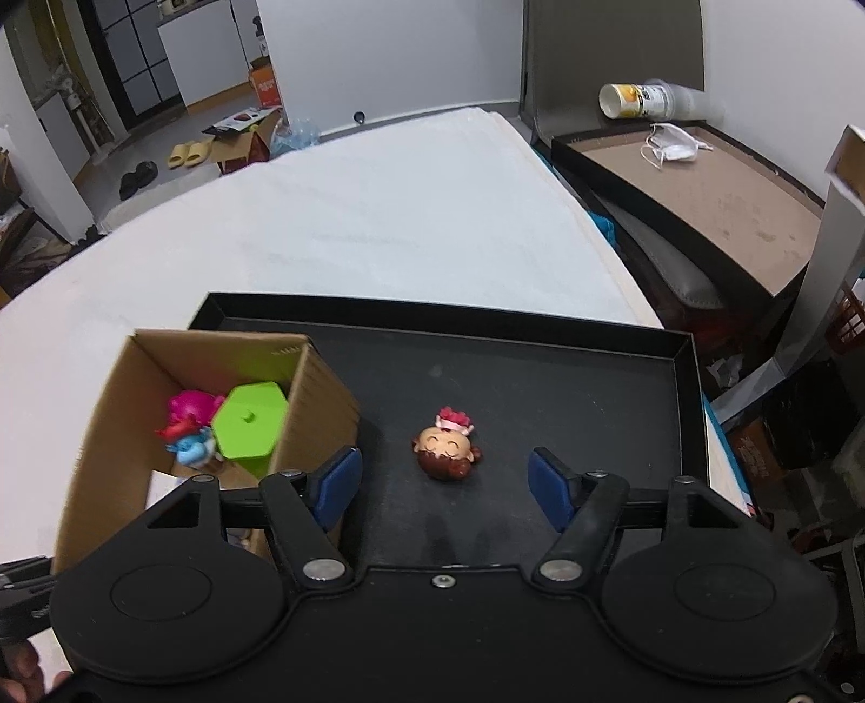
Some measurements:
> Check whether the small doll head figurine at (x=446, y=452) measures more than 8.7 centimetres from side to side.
No.
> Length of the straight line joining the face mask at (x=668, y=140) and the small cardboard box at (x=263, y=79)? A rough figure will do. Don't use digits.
One hundred seventy-eight centimetres.
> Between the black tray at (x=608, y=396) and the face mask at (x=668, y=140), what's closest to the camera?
The black tray.
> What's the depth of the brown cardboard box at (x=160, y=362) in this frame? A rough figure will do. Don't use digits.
Twenty-three centimetres.
